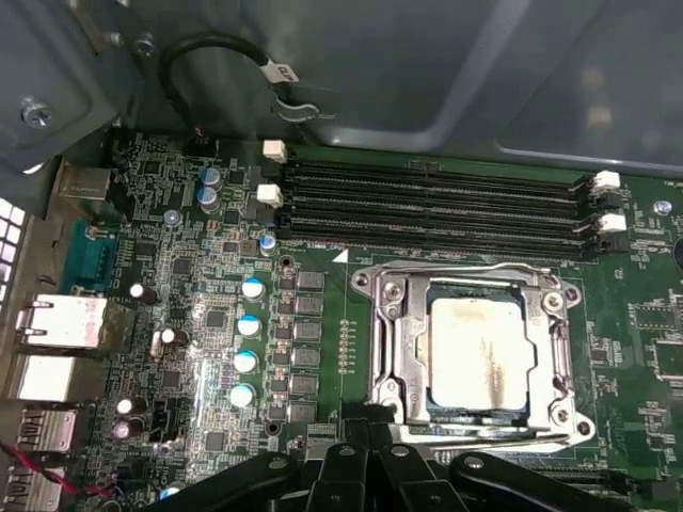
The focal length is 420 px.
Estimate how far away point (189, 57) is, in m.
0.15
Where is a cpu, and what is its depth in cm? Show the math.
Location: (479, 355)
Endpoints: (481, 298), (481, 410)
Span in pixels = 410 − 298 = 112 px
Physical span ≈ 4.5 cm
Distance from the camera = focal length × physical span ÷ span in pixels = 420 × 4.5 ÷ 112 = 16.9 cm
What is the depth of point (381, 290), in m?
0.18
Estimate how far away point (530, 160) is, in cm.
20.2
